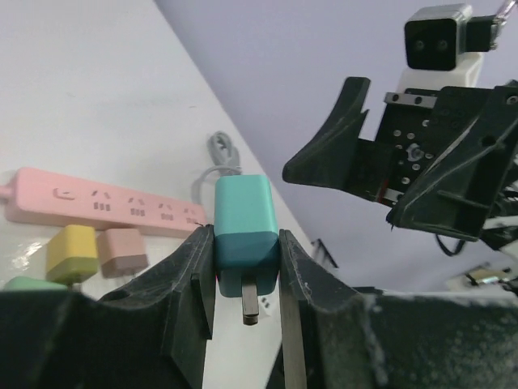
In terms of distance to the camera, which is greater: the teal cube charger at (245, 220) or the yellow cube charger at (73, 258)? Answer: The yellow cube charger, I'd say.
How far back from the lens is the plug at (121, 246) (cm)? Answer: I'd say 32.0 centimetres.
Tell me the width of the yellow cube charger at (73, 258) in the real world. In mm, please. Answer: Approximately 46 millimetres.
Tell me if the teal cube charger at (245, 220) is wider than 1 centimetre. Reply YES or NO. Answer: YES.
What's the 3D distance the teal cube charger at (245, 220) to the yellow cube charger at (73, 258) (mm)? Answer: It comes to 204 millimetres.
